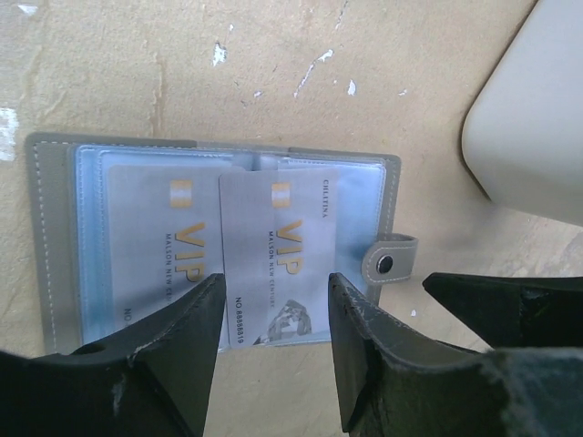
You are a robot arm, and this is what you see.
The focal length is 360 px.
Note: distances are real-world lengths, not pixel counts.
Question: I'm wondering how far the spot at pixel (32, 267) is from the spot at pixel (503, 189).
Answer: Looks like 25.9 centimeters.

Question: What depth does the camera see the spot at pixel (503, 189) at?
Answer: Approximately 23.1 centimeters.

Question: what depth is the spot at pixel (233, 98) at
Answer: Estimated at 15.5 centimeters.

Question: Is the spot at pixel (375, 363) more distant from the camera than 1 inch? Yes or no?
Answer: Yes.

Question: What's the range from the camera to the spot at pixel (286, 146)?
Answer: The spot at pixel (286, 146) sits about 17.3 centimeters away.

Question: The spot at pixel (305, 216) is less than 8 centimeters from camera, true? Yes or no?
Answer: No.

